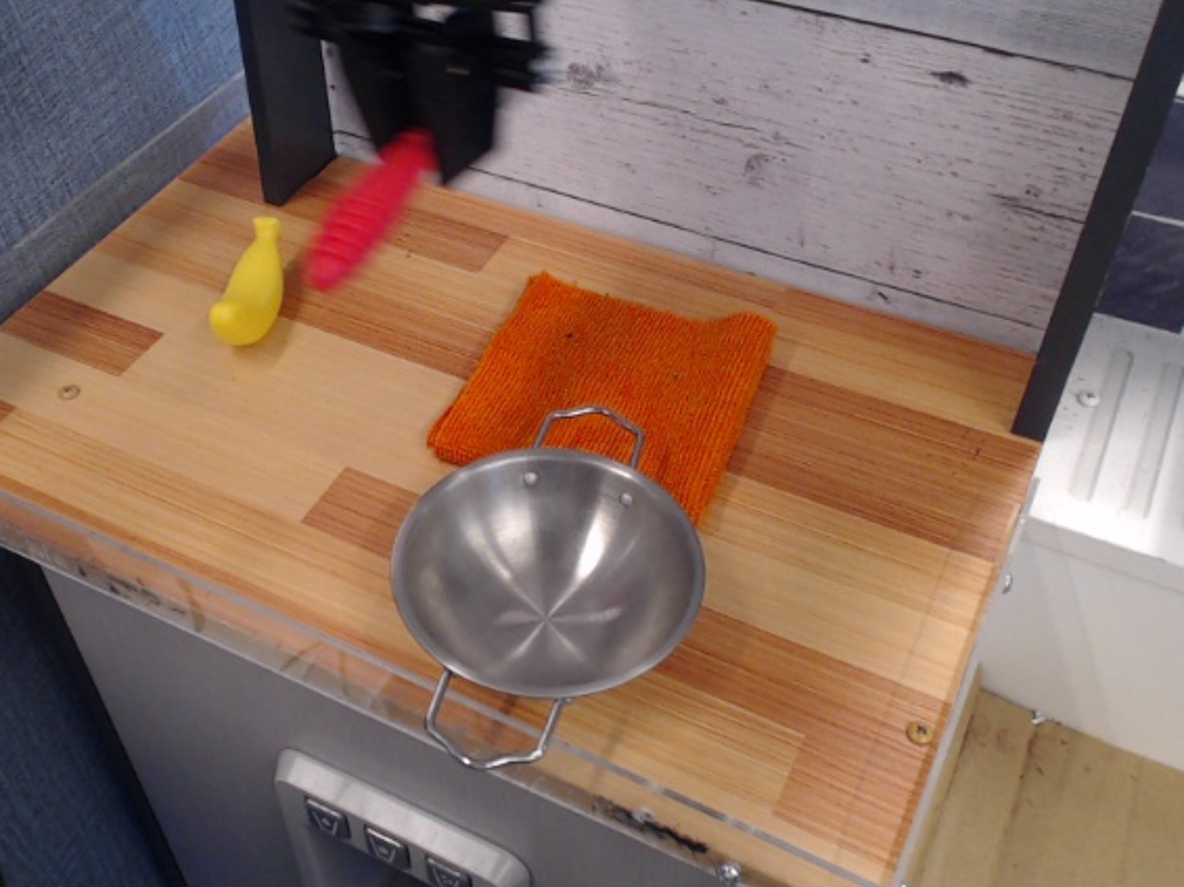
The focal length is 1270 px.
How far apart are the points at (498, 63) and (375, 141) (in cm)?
6.3
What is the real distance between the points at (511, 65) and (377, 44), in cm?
5.4
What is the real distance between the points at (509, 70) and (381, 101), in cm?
5.7
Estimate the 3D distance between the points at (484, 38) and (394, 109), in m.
0.050
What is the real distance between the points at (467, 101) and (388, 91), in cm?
2.8
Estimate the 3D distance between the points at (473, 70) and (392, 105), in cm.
4.4
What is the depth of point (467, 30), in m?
0.379
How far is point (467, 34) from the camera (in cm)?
38.0
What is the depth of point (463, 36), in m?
0.378
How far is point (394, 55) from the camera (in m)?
0.401
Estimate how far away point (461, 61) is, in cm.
38.1
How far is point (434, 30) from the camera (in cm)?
38.0
